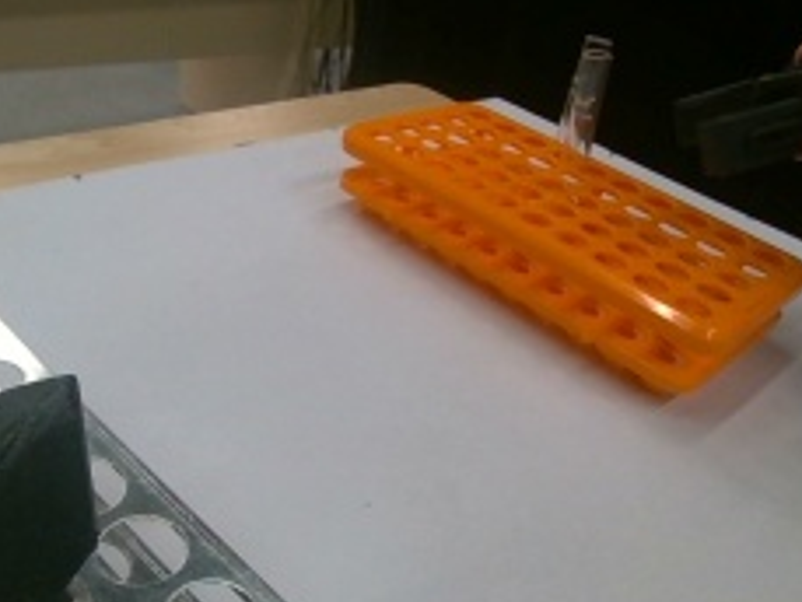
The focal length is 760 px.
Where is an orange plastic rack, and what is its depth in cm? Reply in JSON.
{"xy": [628, 271], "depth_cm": 35.7}
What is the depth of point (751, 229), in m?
0.540
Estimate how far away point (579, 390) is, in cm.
36.0
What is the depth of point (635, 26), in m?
1.179
